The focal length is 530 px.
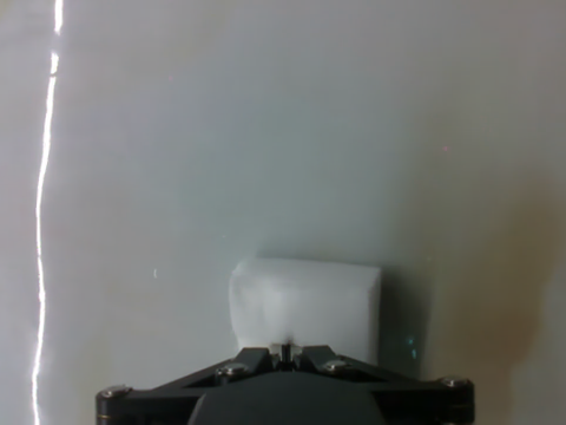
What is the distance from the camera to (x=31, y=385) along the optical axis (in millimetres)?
302

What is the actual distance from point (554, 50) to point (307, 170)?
0.12 m

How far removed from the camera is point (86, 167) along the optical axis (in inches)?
11.09

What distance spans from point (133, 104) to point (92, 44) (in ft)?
0.12

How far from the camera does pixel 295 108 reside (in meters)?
0.26

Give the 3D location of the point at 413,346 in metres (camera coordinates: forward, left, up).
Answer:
(0.257, -0.063, -0.065)

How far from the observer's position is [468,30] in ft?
0.78

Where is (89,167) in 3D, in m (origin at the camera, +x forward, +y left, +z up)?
(0.281, 0.101, 0.024)

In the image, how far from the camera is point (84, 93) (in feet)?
0.91

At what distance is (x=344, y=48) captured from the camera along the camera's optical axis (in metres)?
0.25

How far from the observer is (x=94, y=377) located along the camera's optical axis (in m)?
0.29

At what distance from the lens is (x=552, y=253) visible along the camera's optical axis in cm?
24.0

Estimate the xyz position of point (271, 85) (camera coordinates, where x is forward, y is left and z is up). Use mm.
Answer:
(258, 5, 61)

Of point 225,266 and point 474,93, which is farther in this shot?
point 225,266

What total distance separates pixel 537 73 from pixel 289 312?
0.15 metres

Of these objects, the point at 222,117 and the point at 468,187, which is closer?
the point at 468,187

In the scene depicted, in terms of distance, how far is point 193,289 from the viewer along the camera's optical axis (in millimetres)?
277

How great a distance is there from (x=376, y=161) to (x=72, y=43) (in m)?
0.17

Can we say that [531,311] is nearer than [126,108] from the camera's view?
Yes

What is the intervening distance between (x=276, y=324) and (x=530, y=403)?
0.12 metres

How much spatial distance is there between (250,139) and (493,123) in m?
0.11
